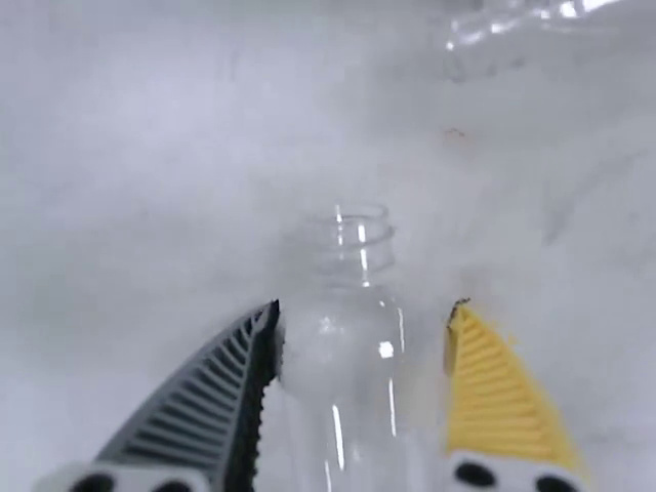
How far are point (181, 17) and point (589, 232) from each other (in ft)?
0.39

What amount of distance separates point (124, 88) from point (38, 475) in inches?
4.80

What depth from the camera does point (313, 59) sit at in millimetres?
115

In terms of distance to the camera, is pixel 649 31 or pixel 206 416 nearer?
pixel 206 416

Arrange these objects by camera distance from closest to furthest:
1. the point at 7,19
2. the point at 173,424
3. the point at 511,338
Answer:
the point at 173,424
the point at 7,19
the point at 511,338

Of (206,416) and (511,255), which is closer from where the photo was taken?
(206,416)

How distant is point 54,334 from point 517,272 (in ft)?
0.43

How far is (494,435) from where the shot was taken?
0.09m

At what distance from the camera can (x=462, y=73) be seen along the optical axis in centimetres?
11.6

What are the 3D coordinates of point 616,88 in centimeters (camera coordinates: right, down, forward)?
(7.3, -4.1, 11.8)

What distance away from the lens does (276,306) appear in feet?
0.43

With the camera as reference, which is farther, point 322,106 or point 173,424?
point 322,106

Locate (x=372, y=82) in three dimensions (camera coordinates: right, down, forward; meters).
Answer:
(0.011, -0.041, 0.116)

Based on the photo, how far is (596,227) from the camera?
0.420 feet

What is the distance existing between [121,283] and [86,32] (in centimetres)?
6.4

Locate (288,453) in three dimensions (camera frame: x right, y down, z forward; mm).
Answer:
(-12, 62, 140)

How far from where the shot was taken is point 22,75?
0.11m

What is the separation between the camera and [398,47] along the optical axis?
0.11 m

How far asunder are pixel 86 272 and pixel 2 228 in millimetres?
24

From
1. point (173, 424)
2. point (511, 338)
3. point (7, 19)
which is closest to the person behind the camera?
point (173, 424)

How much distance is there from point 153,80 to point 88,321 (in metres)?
0.07

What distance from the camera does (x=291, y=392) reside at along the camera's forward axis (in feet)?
0.44

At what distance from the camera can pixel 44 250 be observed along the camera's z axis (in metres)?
0.13
